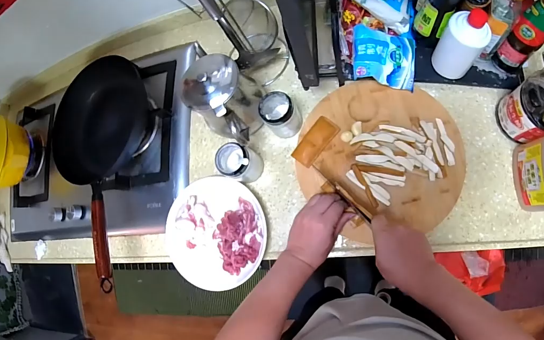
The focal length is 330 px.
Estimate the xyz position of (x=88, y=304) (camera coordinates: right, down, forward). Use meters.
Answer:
(-1.210, 0.753, 1.731)

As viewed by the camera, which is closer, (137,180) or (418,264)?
(418,264)

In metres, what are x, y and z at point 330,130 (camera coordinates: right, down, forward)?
(0.110, -0.076, 0.623)

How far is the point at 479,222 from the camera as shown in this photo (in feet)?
1.803

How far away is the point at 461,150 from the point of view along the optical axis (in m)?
0.562

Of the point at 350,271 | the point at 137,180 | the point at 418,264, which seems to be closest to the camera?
the point at 418,264

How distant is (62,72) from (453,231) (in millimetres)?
1136

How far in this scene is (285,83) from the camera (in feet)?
2.269

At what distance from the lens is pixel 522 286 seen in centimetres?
123.2

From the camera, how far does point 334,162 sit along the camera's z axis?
619mm

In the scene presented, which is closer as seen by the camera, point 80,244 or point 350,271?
point 80,244

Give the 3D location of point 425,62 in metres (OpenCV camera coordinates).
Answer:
(0.293, -0.232, 0.592)

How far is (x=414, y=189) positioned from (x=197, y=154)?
45.7cm

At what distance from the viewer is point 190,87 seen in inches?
21.18

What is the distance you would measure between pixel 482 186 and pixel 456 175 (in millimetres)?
69

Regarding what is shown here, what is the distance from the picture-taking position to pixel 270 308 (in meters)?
0.452

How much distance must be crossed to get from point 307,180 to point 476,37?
40.8cm

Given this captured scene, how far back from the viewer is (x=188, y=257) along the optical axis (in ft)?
2.151

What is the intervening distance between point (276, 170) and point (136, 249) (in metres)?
0.385

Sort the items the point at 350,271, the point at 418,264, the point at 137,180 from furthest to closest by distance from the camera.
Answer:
the point at 350,271
the point at 137,180
the point at 418,264

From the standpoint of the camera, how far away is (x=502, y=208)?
542mm

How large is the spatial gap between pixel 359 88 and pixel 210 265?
1.520 feet
